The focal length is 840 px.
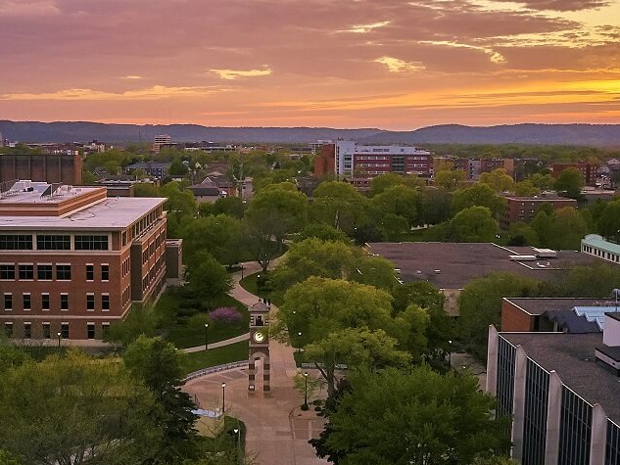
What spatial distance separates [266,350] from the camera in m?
63.5

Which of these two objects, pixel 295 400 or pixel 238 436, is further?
pixel 295 400

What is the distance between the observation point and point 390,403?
37768 mm

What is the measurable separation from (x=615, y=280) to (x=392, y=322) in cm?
2137

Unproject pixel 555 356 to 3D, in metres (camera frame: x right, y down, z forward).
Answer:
(12.36, 6.30, 43.12)

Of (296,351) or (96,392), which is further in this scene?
(296,351)

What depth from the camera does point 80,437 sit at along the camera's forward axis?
32920 millimetres

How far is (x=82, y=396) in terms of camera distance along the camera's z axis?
36.3 m

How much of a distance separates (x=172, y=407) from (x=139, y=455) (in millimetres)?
7244

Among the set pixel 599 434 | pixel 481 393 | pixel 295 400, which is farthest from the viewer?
pixel 295 400

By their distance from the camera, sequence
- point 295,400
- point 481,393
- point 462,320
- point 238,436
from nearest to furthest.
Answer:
point 481,393
point 238,436
point 295,400
point 462,320

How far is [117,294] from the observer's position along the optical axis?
74014 mm

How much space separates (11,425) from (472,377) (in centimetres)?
2109

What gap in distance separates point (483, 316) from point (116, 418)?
39.1m

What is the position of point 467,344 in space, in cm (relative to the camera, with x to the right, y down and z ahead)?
(1287, 919, 6964)

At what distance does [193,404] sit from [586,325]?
23122 millimetres

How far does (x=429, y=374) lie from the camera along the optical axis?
1528 inches

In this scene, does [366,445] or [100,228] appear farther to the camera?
[100,228]

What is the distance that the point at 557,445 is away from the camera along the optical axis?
38.9 meters

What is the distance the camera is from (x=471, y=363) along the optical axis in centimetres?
6840

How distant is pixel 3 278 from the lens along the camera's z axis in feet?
239

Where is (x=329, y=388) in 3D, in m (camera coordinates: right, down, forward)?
(1.28, 10.30, 55.44)

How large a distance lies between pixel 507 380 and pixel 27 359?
27.2 metres
